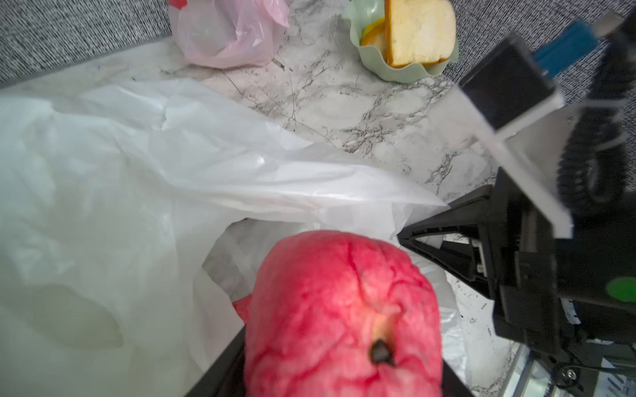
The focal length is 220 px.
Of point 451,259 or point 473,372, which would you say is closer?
point 451,259

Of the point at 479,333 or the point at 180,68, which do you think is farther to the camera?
the point at 180,68

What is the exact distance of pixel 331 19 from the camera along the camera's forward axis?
481 mm

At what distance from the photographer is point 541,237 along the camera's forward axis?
0.114m

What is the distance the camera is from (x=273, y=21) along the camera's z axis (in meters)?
0.305

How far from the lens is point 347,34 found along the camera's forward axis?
18.50 inches

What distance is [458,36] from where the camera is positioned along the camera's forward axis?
1.576 feet

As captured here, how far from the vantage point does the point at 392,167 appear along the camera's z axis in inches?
13.80

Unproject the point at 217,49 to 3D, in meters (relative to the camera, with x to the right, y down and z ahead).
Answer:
(-0.158, -0.208, 0.324)

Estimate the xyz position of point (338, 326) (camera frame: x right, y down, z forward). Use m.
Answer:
(0.004, 0.032, 0.060)

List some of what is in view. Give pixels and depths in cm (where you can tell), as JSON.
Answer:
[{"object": "pink-red apple", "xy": [344, 309], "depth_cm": 6.3}, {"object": "white plastic bag", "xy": [138, 171]}]

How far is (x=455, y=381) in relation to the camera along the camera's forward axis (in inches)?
2.42

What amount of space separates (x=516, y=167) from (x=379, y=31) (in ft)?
1.276

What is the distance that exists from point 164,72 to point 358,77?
328 millimetres

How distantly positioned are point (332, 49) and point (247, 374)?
502 millimetres

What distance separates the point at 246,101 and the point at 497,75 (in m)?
0.334

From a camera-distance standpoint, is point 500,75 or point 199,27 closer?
point 500,75

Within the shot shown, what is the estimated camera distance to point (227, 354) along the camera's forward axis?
71mm
